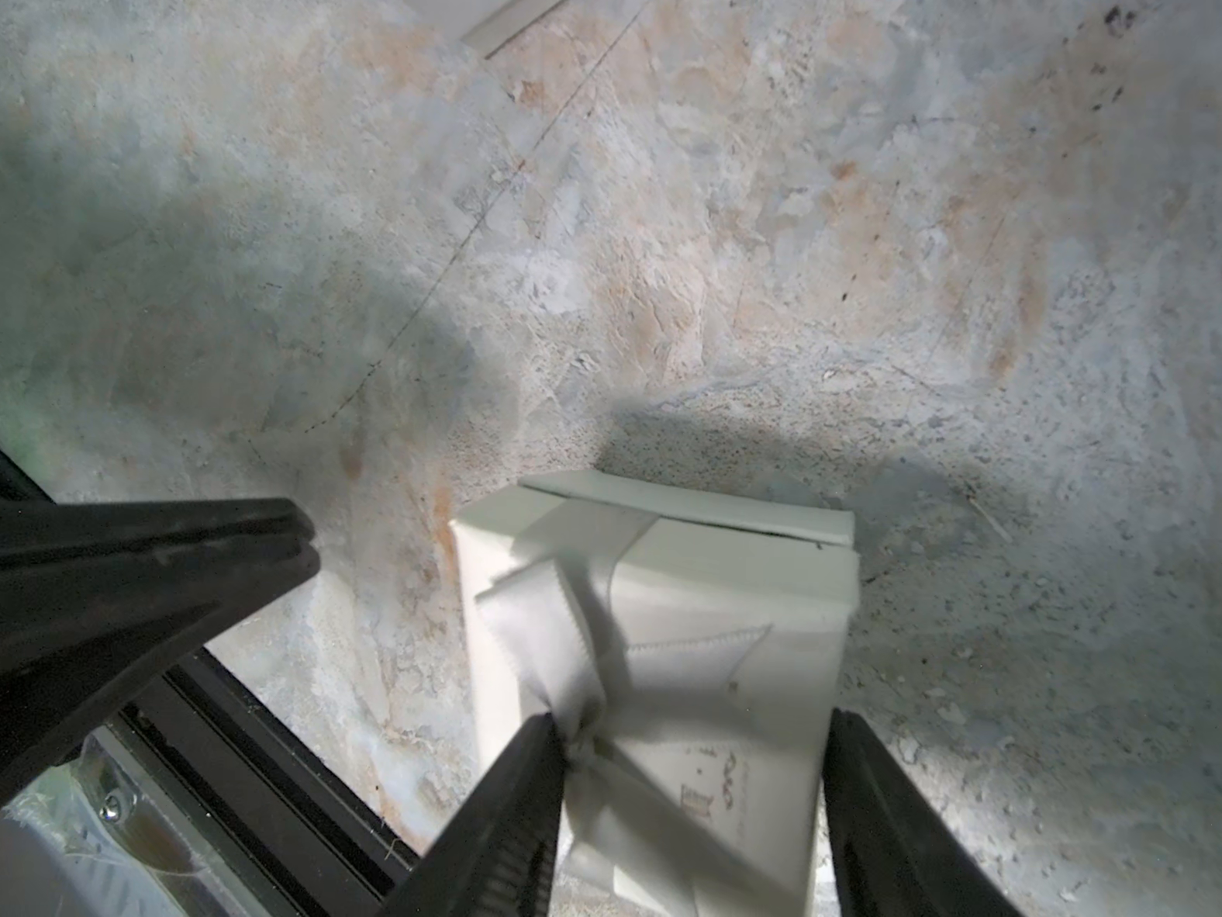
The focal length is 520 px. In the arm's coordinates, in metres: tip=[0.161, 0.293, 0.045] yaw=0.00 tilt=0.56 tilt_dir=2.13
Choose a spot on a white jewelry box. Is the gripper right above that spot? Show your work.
White jewelry box: pixel (699, 631)
Where the gripper would land: (686, 744)
Error right in the image ~ 0.005 m
Error up in the image ~ 0.022 m
Image right, in the arm's axes = (cos(yaw), sin(yaw)) = (cos(0.00), sin(0.00)) = (1.000, 0.000)
Image up, in the arm's axes = (-sin(yaw), cos(yaw)) = (0.000, 1.000)
Move = error right * image right + error up * image up = 0.005 * (1.000, 0.000) + 0.022 * (0.000, 1.000) = (0.005, 0.022) m
New position = tip + move = (0.161, 0.293) + (0.005, 0.022) = (0.166, 0.315) m
Distance to move = sqrt(0.005**2 + 0.022**2) = 0.023 m
Lined up (within 0.02 m)? 0.023 >= 0.02, so no
